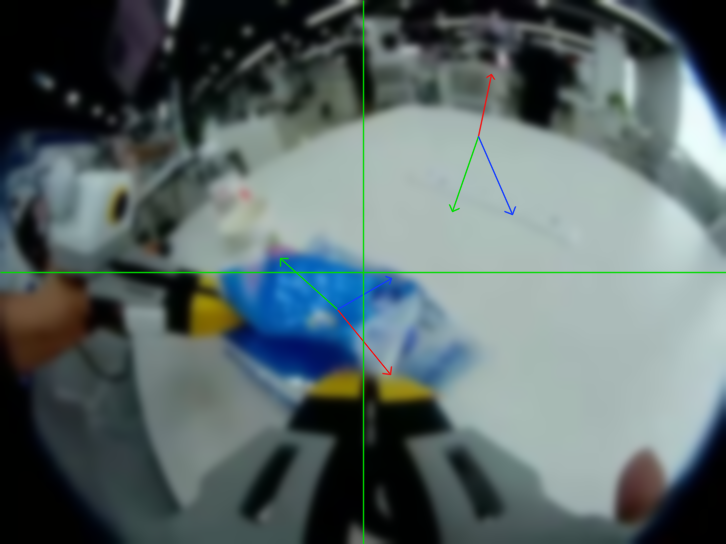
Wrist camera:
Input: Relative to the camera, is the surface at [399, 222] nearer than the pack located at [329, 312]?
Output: no
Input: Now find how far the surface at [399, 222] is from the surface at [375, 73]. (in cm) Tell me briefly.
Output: About 282.3 centimeters, straight-line.
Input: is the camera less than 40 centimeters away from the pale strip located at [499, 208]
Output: yes
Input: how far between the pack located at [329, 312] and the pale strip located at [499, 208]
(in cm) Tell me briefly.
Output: ~29.3 centimeters
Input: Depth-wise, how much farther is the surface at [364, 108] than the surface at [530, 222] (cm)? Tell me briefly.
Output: Estimated 288.2 centimeters.
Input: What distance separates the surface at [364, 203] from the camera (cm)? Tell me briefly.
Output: It's roughly 37.0 centimeters from the lens.
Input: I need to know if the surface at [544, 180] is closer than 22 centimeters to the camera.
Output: no
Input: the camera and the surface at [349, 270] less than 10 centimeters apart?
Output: no
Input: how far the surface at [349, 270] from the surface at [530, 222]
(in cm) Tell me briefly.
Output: approx 27.1 centimeters
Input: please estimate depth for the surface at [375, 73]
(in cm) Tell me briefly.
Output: I'd estimate 210.7 centimeters.
